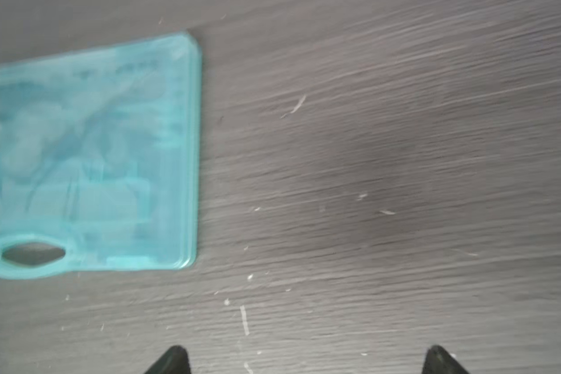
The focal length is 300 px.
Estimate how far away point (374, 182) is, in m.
0.19
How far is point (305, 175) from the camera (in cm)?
19.7
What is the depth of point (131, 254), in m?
0.22
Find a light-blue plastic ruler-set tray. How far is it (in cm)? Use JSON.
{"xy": [51, 152], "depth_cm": 24.7}
